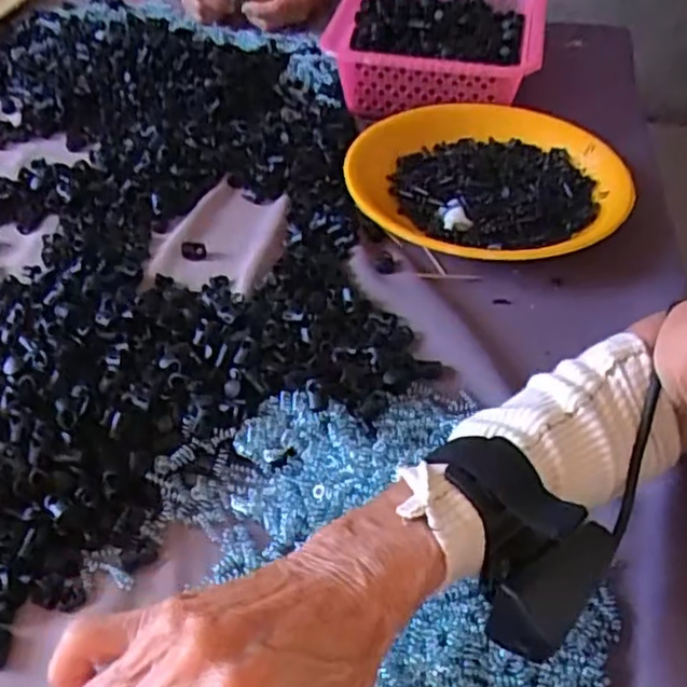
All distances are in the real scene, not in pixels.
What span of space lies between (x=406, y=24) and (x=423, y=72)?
0.13 metres

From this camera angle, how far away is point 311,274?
57.1 cm

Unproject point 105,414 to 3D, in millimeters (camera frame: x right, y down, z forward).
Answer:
(-145, 45, 435)

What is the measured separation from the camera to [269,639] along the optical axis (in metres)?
0.22

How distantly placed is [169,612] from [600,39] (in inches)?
36.60

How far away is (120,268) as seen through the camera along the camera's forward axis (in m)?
0.57

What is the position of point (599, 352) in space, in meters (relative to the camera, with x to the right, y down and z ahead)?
(0.128, 0.005, 0.347)

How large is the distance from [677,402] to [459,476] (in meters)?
0.12

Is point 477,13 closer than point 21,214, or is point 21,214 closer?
point 21,214

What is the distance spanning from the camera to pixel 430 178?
65.3 cm

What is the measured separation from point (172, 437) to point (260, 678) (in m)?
0.25

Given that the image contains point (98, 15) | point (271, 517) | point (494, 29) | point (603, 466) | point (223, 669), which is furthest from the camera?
point (98, 15)

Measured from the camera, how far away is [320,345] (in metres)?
0.49

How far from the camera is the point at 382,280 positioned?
573 millimetres

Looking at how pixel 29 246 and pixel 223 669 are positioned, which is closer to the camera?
pixel 223 669

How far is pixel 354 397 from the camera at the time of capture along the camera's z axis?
456 millimetres

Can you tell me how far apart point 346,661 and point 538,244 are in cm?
43.1

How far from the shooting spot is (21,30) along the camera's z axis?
90.2cm

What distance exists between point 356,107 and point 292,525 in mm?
510

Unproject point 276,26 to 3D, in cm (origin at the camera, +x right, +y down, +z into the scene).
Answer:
(-8.2, -39.7, 94.1)

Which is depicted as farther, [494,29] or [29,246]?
[494,29]

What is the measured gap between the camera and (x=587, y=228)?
594 mm

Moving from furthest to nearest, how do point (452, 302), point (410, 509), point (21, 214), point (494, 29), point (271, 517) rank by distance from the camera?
1. point (494, 29)
2. point (21, 214)
3. point (452, 302)
4. point (271, 517)
5. point (410, 509)
